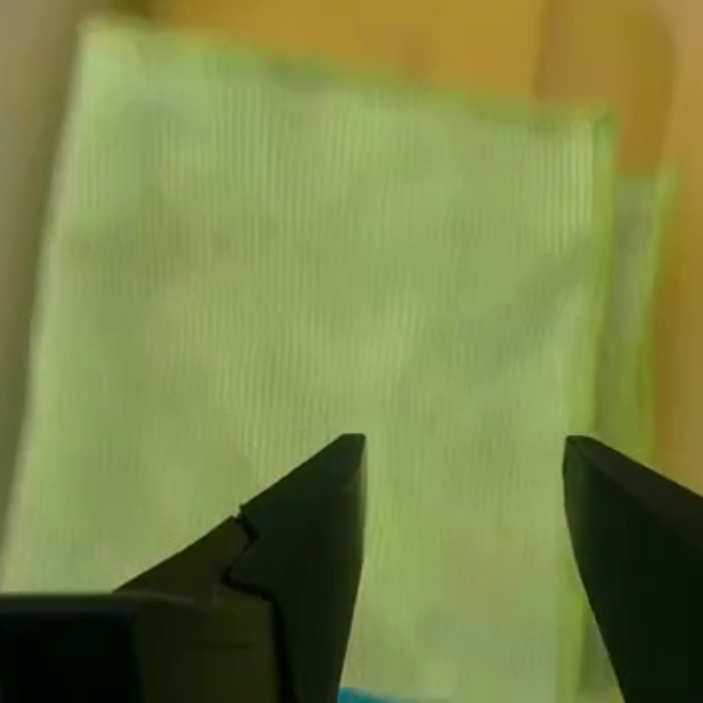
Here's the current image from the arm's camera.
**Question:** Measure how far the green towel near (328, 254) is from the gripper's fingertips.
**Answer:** 2.5 inches

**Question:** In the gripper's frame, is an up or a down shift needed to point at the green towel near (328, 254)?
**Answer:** up

